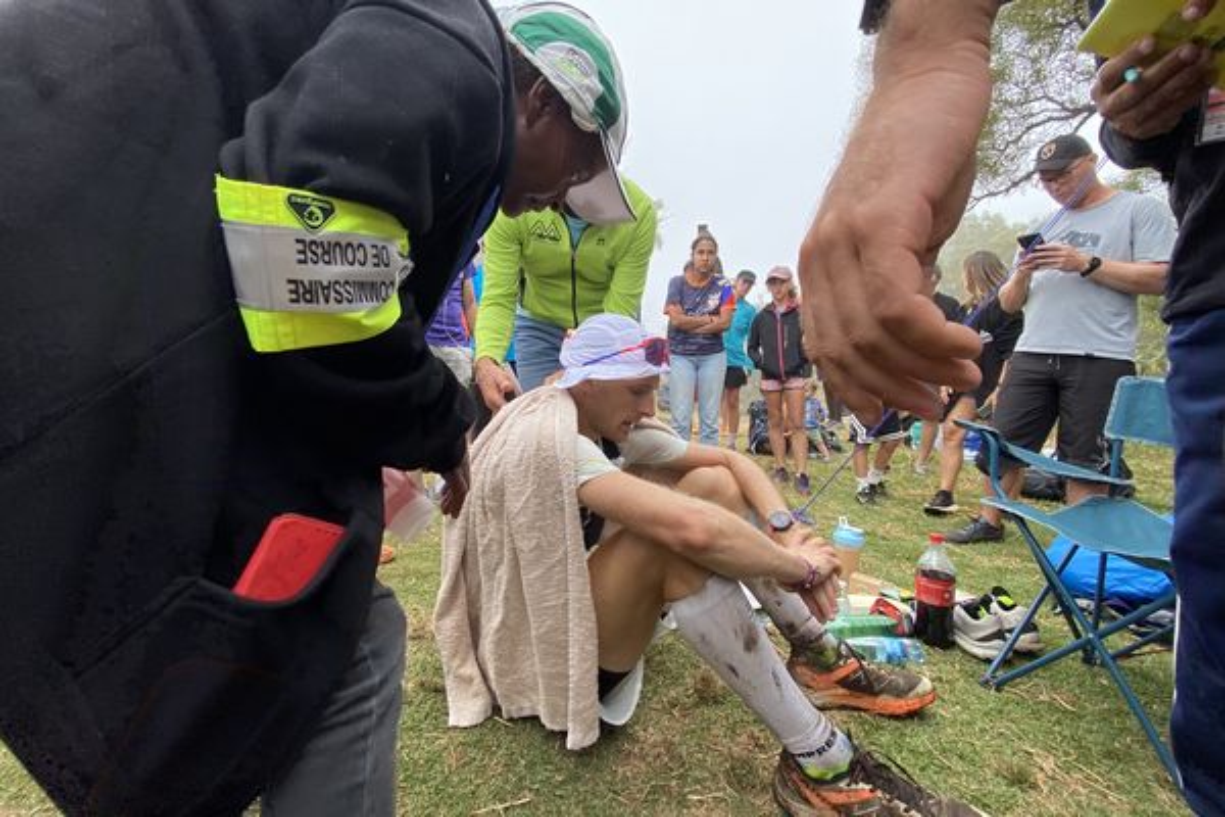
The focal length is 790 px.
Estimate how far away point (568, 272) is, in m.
2.067
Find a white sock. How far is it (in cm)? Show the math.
Location: (756, 670)
Edge pixels: (693, 595), (834, 766)
Size in pixels = √((834 − 693)² + (766 − 595)²) = 222 px
True size ≈ 38.7 cm
Depth = focal length × true size / size in pixels = 790 × 38.7 / 222 = 137.7 cm
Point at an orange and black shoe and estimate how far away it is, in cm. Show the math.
Location: (856, 681)
Edge pixels: (787, 664), (932, 701)
Size in pixels = √((932 − 787)² + (701 − 664)²) = 150 px
True size ≈ 31.3 cm
Depth = focal length × true size / size in pixels = 790 × 31.3 / 150 = 164.8 cm
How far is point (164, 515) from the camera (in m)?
0.702
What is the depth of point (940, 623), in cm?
195.6
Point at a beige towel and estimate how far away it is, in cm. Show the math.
Location: (521, 579)
Edge pixels: (521, 713), (525, 395)
Size in pixels = √((525 − 521)² + (713 − 395)²) = 318 px
True size ≈ 59.1 cm
Depth = focal length × true size / size in pixels = 790 × 59.1 / 318 = 146.8 cm
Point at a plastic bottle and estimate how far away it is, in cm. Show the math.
Location: (936, 595)
Edge pixels: (936, 534), (936, 646)
Size in pixels = 646 − 534 = 112 px
True size ≈ 27.7 cm
Depth = focal length × true size / size in pixels = 790 × 27.7 / 112 = 195.4 cm
